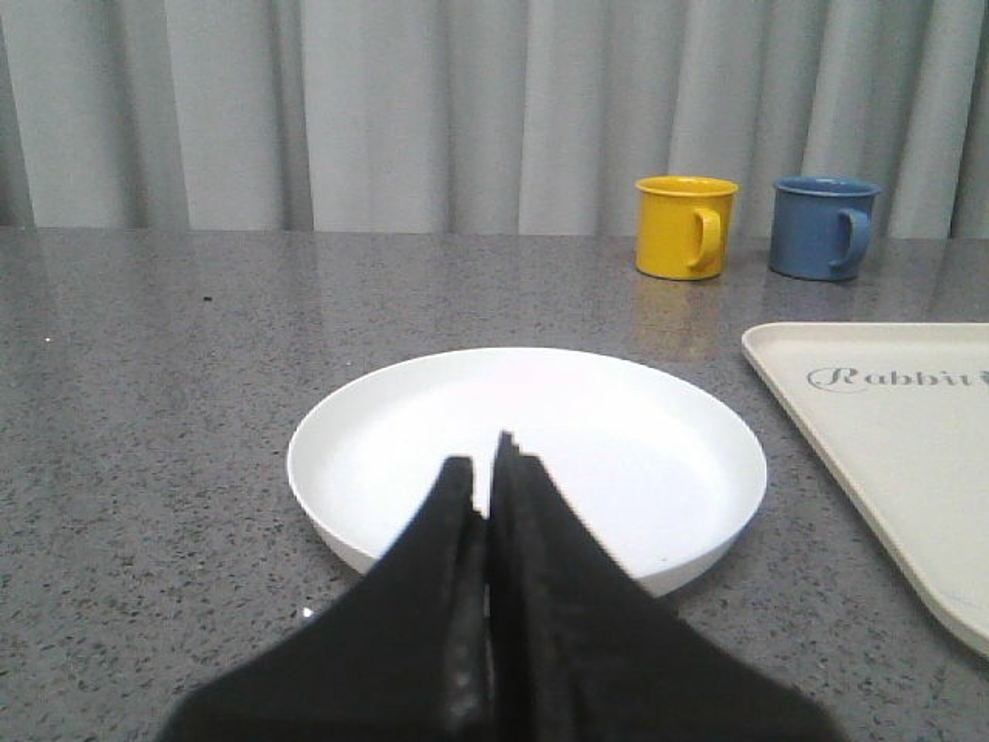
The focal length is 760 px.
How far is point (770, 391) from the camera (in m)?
0.391
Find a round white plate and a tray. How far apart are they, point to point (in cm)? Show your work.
Round white plate: at (618, 449), depth ≈ 33.2 cm
Tray: at (897, 419), depth ≈ 35.2 cm
Difference in the image plane ≈ 13.1 cm
Depth difference = 35.2 - 33.2 = 2.0 cm
Straight-line distance = √(difference in the image plane² + depth difference²) = √(13.1² + 2.0²) = 13.3 cm
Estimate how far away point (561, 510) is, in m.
0.098
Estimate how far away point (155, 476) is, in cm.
31.2
